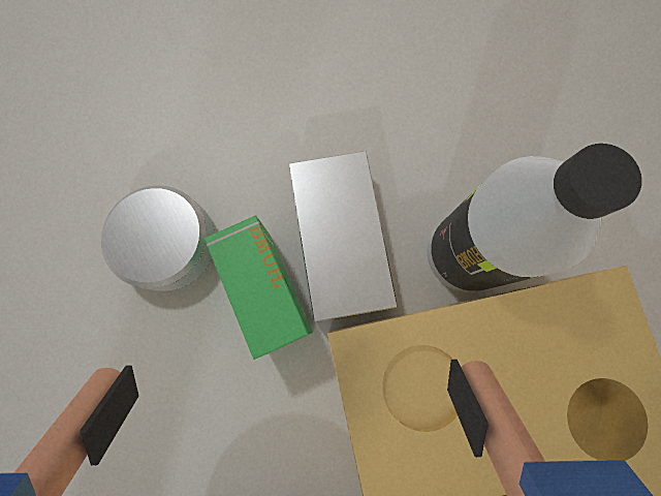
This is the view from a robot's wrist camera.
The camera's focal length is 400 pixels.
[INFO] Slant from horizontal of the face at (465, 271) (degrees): 90
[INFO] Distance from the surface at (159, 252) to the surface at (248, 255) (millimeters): 83
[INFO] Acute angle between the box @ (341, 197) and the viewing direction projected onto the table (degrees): 6
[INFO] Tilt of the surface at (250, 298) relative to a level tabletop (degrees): 0
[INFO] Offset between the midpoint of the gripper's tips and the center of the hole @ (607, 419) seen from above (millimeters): 189
